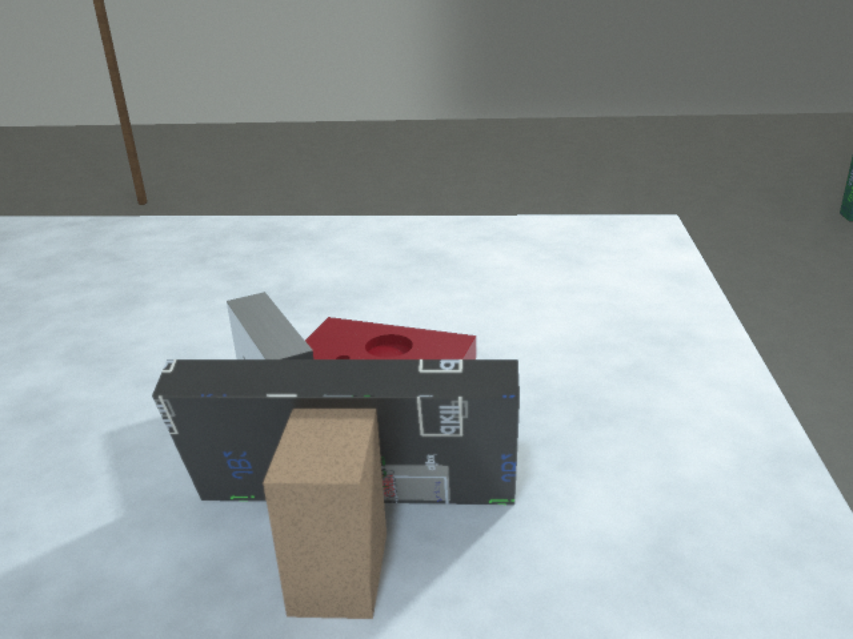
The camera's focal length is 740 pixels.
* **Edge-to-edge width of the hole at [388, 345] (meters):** 0.034
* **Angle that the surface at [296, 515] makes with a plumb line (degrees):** 0
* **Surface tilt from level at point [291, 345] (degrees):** 0
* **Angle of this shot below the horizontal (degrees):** 27
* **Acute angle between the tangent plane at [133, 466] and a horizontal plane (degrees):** 0
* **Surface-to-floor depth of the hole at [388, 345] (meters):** 0.008
